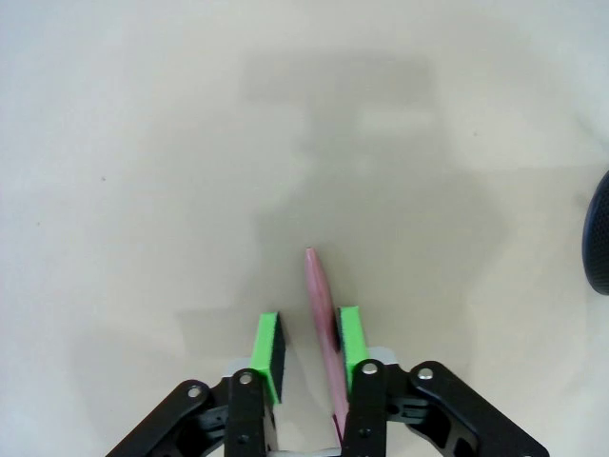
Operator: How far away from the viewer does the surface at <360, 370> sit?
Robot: 10.0 centimetres
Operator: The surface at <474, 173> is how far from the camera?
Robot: 13.9 centimetres
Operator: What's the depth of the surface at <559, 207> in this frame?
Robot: 14.0 centimetres
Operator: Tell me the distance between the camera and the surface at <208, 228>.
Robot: 15.0 centimetres
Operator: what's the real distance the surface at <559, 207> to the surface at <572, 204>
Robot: 0.9 centimetres
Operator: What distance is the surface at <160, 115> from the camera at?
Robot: 13.8 centimetres
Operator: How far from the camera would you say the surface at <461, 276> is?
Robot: 15.1 centimetres
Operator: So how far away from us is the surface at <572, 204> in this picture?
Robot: 13.9 centimetres
